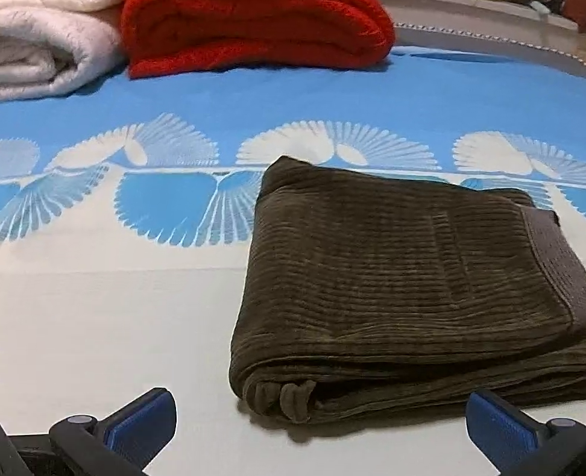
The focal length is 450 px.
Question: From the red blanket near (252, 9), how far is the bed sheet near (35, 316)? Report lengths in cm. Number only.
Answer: 69.2

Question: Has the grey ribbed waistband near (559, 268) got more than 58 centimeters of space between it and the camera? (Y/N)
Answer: N

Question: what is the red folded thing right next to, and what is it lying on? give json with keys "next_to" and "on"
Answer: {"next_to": "white folded fabric", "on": "blue and white patterned sheet"}

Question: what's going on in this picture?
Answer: a gripper is facing a folded dark corduroy garment on a blue and white patterned sheet, with red and white folded fabric behind it.

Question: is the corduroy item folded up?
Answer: yes, it's folded

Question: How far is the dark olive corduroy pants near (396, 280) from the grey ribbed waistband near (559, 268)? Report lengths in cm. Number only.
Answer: 13.7

